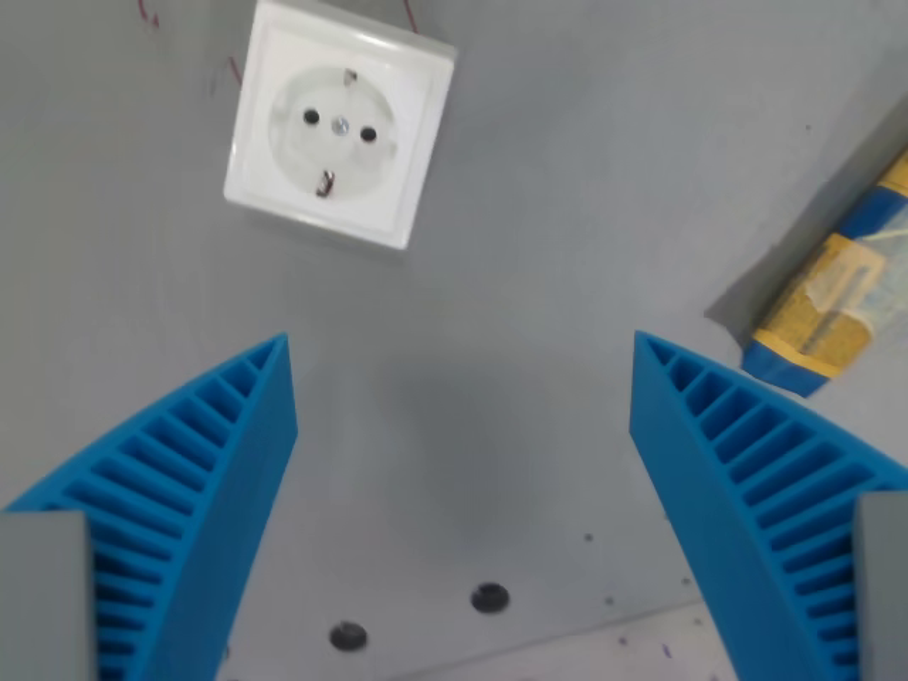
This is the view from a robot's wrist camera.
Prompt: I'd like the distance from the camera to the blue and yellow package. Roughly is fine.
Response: About 31 cm.

